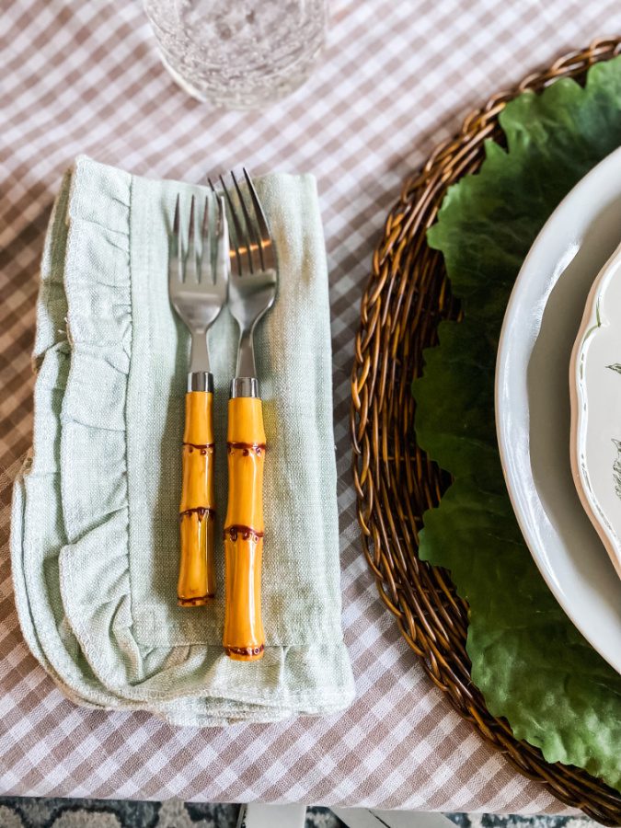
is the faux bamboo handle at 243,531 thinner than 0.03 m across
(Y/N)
Y.
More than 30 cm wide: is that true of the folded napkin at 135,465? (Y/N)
N.
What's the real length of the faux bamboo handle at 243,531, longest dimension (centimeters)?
Roughly 11.0 cm.
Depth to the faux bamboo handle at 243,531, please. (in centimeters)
About 46.9 cm.
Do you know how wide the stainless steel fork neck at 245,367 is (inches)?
About 0.3 in.
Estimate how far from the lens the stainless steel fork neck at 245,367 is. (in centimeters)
About 49.7 cm from the camera.
